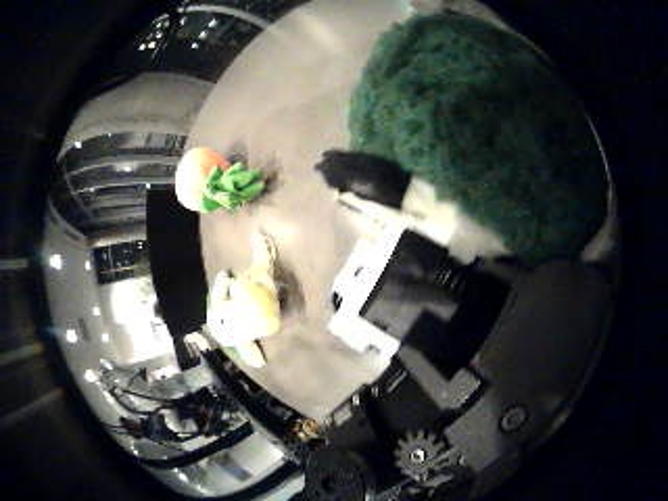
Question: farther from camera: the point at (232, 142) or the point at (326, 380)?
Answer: The point at (232, 142).

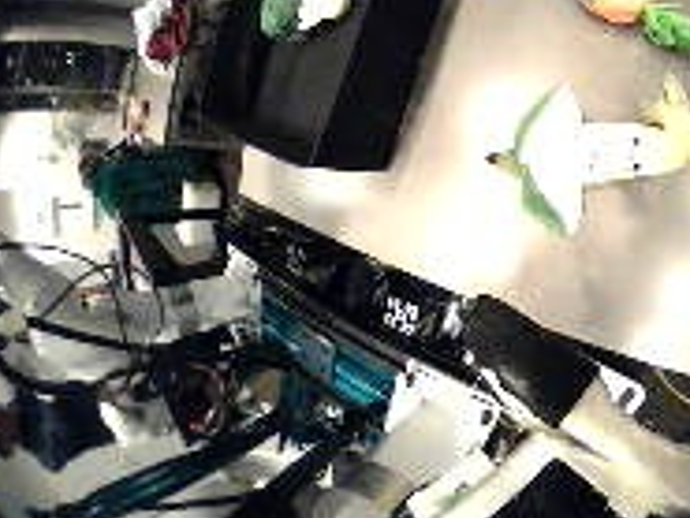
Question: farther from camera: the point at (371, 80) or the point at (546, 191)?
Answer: The point at (371, 80).

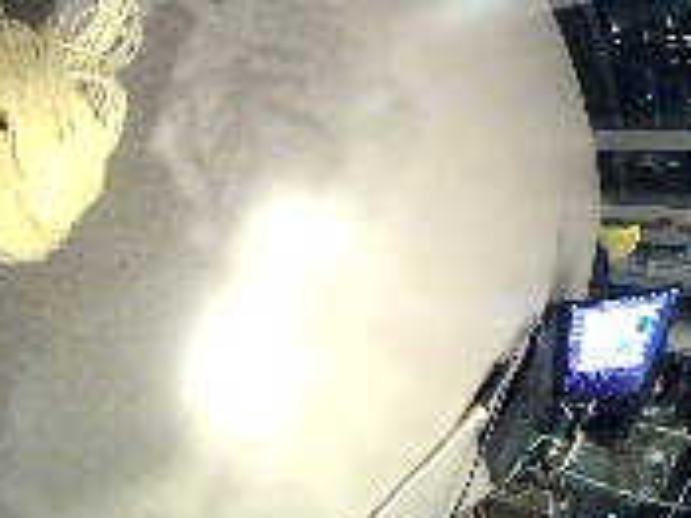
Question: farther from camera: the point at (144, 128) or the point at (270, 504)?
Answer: The point at (270, 504).

